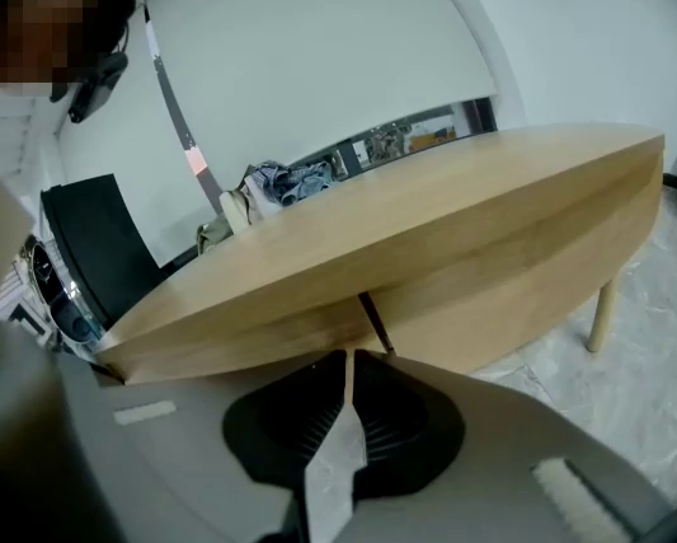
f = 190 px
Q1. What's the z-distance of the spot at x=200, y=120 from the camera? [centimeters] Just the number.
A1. 80.4

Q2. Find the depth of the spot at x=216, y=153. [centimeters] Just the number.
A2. 90.5

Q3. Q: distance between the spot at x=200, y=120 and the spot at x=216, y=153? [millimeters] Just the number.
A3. 241

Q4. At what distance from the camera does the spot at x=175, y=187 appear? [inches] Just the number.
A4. 37.5

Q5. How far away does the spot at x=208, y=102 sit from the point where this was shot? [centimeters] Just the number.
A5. 75.4

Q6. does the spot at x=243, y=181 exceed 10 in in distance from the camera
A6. yes

